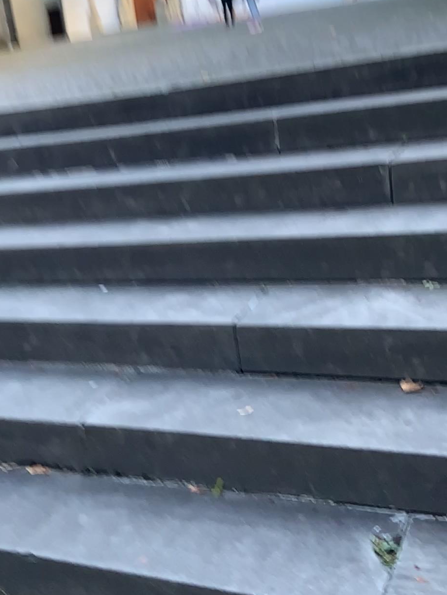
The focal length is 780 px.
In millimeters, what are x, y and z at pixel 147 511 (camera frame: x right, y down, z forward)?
(-176, 493, 1813)

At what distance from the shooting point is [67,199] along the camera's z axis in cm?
293

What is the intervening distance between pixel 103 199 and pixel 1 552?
56.1 inches

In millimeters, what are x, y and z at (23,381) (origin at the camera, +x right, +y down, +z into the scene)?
(-585, 245, 2256)

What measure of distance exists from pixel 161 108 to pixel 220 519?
2006 millimetres

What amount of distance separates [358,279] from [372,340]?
0.93ft

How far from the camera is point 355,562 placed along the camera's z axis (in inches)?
61.7

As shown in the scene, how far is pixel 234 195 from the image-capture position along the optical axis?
265cm

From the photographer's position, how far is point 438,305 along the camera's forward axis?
198cm

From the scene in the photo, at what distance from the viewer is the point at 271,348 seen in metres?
2.11

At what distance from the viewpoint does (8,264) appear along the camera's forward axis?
2.70m

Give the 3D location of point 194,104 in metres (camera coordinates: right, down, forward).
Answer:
(-0.12, -0.81, 3.21)

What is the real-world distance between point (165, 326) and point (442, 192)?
928mm

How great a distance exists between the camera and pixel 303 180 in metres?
2.61

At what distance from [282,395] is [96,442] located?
49cm

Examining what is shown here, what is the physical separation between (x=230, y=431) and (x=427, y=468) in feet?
1.47

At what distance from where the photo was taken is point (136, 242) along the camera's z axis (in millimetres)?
2587

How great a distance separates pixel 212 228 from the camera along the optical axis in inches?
100
